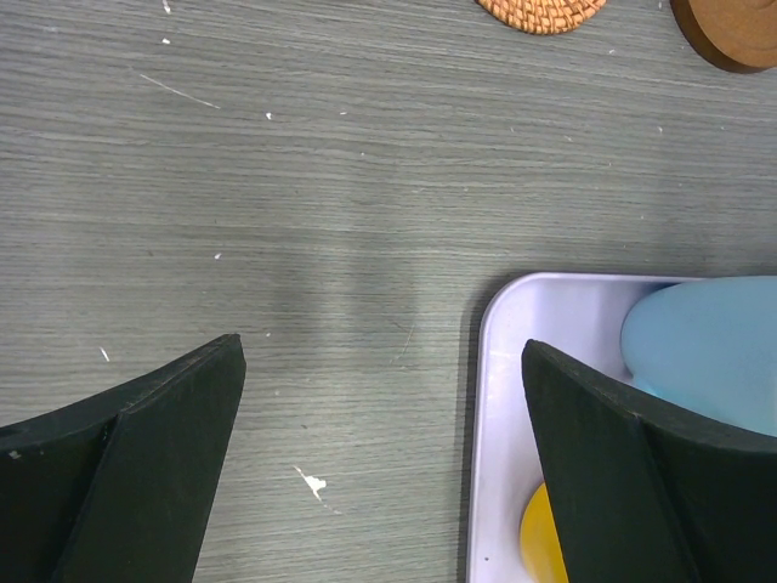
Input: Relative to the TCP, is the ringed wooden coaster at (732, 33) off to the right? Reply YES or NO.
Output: YES
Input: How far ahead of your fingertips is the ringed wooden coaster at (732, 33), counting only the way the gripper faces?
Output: 21.1 cm
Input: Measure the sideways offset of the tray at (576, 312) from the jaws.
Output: right 10.9 cm
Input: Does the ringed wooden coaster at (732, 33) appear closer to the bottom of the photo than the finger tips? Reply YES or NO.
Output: NO
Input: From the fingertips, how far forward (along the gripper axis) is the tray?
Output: 8.3 cm
